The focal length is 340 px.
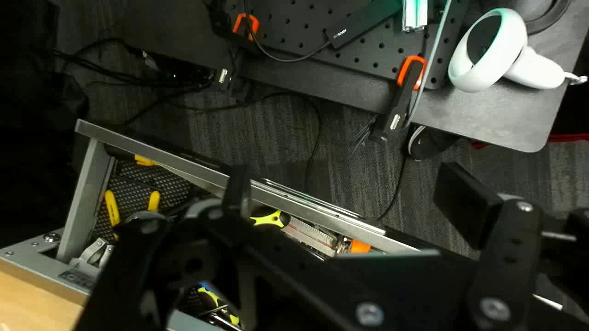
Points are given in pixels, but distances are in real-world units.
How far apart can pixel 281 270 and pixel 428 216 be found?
1318 millimetres

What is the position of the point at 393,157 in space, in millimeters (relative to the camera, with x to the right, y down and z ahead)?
(370, -35, 1282)

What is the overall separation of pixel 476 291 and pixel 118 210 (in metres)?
0.613

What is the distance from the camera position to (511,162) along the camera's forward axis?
123.1cm

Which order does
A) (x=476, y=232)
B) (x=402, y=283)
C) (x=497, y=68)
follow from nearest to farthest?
(x=402, y=283), (x=476, y=232), (x=497, y=68)

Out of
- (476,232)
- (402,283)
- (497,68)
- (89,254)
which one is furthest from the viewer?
(89,254)

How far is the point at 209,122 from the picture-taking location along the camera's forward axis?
55.21 inches

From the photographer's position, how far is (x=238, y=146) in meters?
1.384

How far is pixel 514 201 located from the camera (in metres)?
0.120

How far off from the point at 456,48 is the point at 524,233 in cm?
39.4

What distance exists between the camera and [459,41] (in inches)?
17.12

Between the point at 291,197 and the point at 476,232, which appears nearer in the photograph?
the point at 476,232

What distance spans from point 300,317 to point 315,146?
1262mm

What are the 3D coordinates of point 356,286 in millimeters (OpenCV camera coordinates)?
(13, 26, 73)

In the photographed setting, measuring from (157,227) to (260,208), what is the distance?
41.2 cm

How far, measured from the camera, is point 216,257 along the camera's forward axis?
11.6 cm

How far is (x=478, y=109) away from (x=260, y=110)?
993 mm

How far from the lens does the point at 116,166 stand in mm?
577

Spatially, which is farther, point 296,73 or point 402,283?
point 296,73

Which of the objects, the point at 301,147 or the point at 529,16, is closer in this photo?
the point at 529,16

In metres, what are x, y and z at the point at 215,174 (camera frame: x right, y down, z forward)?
(-0.122, 0.012, 0.513)

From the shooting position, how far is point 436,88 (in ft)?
1.464

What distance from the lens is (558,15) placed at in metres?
0.407
